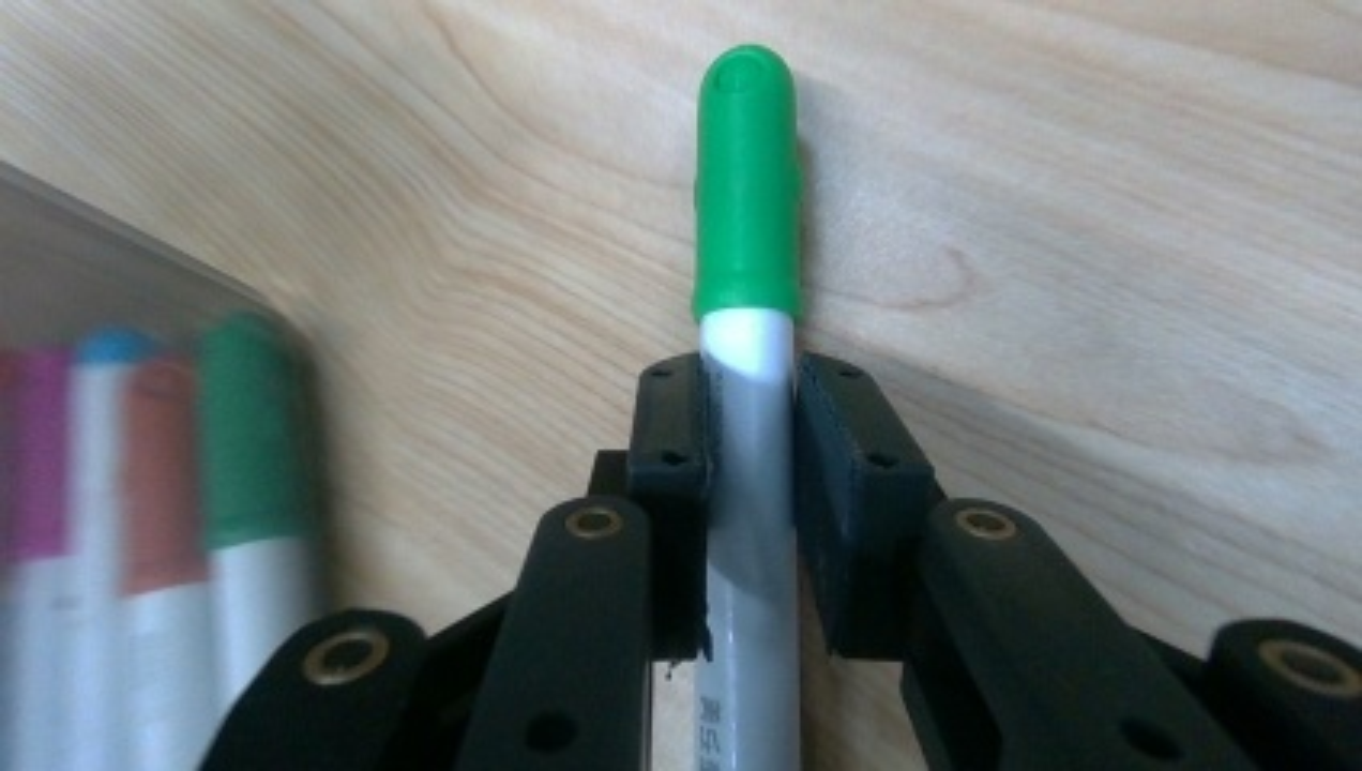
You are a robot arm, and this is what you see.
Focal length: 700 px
Operator: How far into the scene is the green-capped marker at pixel (746,178), counting from the camera in cm? Number only.
Robot: 10
Operator: Is the green-capped marker at pixel (746,178) small enough across to fit a 3cm opening? Answer yes or no.
Robot: Yes.
